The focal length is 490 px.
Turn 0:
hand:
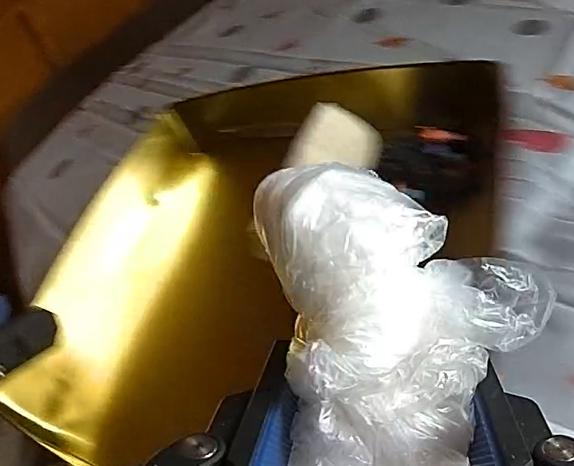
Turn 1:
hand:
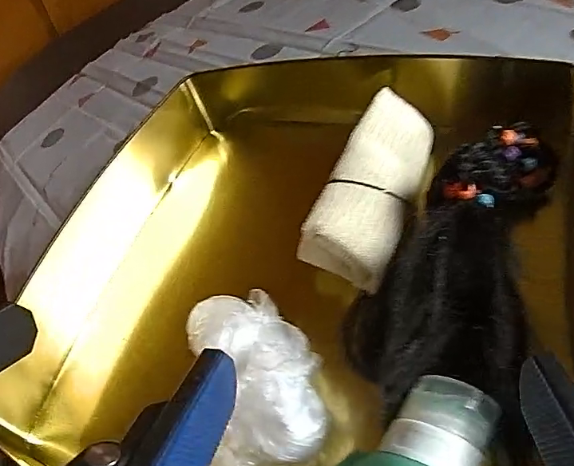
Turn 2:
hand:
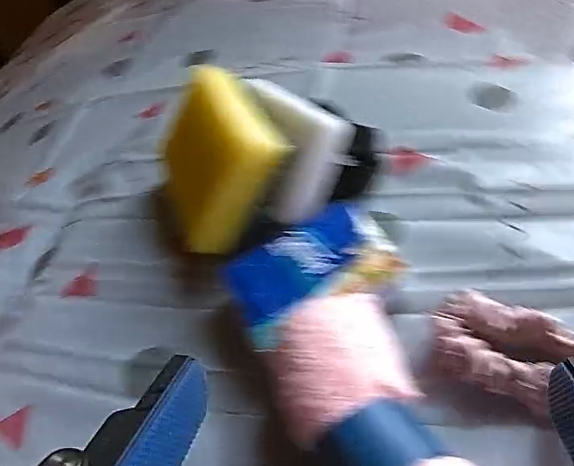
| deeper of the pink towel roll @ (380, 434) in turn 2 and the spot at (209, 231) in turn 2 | the spot at (209, 231) in turn 2 |
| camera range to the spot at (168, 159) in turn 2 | 29.5 centimetres |
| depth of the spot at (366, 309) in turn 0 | 10.1 centimetres |
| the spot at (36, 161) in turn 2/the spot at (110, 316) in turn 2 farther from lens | the spot at (36, 161) in turn 2 |
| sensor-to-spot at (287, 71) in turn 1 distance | 31.5 centimetres |
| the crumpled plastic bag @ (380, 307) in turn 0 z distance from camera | 10.1 centimetres |
